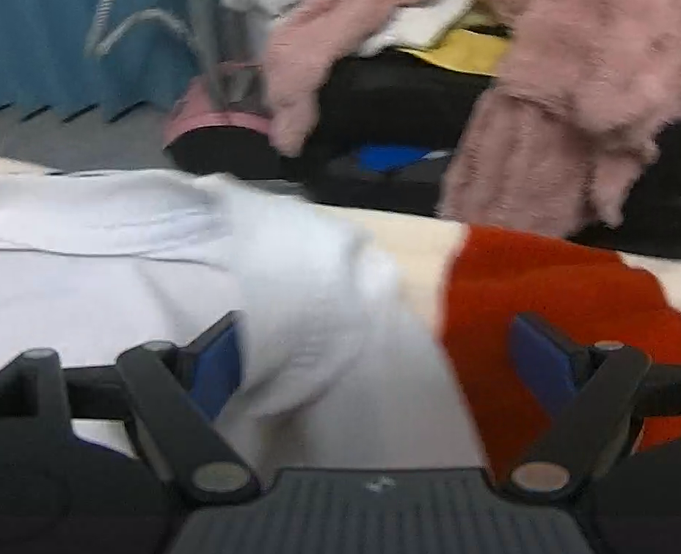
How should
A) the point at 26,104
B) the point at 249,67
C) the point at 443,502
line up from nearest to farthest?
the point at 443,502 → the point at 249,67 → the point at 26,104

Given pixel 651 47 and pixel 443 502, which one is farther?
pixel 651 47

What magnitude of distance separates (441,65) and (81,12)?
1.129 m

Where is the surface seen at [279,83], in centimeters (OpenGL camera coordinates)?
(-8.0, 24.1, -65.3)

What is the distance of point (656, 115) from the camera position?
1.606ft

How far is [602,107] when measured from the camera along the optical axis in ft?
1.569

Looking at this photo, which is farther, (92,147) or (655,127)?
(92,147)

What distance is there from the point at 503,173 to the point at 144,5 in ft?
3.121

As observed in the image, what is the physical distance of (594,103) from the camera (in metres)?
0.480

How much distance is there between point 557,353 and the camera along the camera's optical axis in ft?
0.329

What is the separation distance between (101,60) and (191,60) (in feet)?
0.870

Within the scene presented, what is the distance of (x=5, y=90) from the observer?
146.6 centimetres

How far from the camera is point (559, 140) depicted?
1.744ft

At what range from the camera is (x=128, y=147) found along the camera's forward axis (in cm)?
128.7

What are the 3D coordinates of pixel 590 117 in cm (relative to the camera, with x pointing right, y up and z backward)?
(25.0, 15.4, -48.6)

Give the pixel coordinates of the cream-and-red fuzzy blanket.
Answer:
[558, 294]

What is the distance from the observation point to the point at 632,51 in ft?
1.475

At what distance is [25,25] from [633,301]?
5.530 feet
